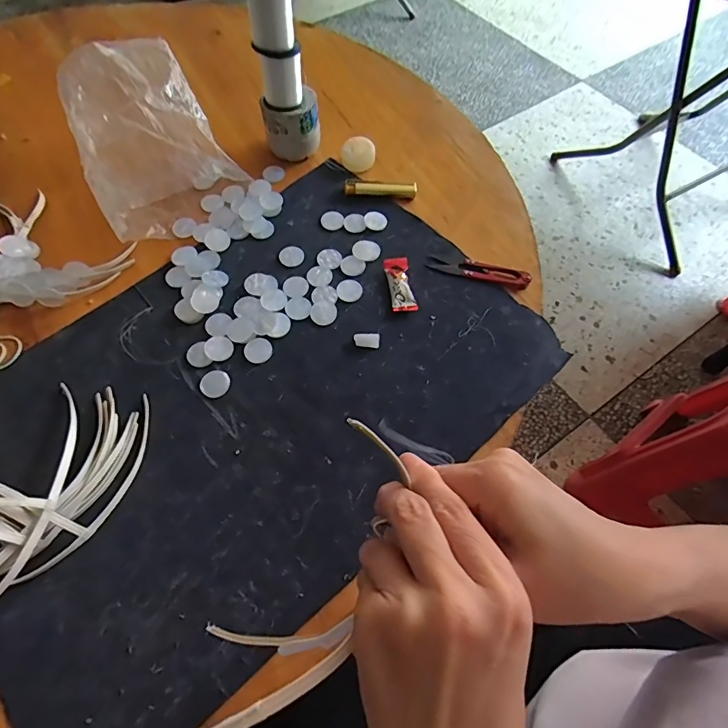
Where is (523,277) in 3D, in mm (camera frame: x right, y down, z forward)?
(162, -87, 459)

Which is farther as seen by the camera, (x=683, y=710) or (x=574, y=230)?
(x=574, y=230)

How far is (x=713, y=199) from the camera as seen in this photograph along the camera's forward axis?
61.82 inches

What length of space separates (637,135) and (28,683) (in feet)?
6.291

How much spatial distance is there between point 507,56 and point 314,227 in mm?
1776

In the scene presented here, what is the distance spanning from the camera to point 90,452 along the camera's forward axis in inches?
14.35

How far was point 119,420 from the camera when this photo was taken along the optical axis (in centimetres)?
38.3

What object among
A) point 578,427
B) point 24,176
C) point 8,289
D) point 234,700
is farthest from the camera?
point 578,427

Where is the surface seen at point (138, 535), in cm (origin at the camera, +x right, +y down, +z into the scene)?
(-17.1, 13.0, 34.5)

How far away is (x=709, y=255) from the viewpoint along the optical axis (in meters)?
1.444

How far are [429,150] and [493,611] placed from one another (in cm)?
52.8

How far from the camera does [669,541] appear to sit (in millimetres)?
234

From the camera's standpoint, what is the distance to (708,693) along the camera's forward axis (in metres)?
0.213

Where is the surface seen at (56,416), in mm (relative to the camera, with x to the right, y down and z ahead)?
(-266, 45, 392)

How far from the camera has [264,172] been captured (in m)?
0.533

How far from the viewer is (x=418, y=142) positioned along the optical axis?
0.558m

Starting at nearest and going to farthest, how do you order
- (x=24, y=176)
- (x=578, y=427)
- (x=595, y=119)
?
(x=24, y=176)
(x=578, y=427)
(x=595, y=119)

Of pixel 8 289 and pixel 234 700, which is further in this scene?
pixel 8 289

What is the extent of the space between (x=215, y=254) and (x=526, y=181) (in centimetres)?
138.2

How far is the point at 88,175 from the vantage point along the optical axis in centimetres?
46.4

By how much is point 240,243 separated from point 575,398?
3.263ft

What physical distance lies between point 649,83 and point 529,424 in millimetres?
1640

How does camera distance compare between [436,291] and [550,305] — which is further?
[550,305]
